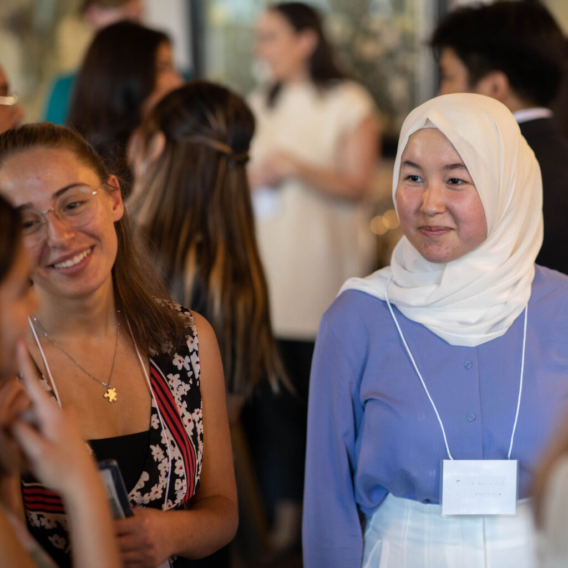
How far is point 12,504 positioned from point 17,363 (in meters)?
0.23

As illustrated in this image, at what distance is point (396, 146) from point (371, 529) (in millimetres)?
3233

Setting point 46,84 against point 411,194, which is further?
point 46,84

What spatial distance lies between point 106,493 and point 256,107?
10.0ft

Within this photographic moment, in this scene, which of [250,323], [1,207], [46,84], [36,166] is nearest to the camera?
[1,207]

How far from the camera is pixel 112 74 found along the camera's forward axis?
3285 millimetres

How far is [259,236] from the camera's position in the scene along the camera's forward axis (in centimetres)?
392

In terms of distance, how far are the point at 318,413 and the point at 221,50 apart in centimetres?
377

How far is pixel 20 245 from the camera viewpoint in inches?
46.0

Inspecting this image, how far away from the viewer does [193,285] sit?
2.34m

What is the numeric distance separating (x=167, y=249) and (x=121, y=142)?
99 cm

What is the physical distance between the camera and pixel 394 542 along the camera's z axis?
5.75 ft

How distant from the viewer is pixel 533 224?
1.85m

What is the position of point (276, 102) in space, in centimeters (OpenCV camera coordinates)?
(-4, -94, 397)

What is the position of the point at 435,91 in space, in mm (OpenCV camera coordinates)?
(938, -1196, 4723)

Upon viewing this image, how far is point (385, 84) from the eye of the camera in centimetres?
471

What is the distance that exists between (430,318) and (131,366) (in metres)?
0.69

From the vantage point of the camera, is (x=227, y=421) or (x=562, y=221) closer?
(x=227, y=421)

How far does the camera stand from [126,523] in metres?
1.39

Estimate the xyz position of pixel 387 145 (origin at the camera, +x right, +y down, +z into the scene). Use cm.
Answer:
(64, -86, 472)

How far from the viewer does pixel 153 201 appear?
2.44m

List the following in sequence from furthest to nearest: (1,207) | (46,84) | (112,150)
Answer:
(46,84) > (112,150) > (1,207)

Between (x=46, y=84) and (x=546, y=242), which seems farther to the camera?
(x=46, y=84)
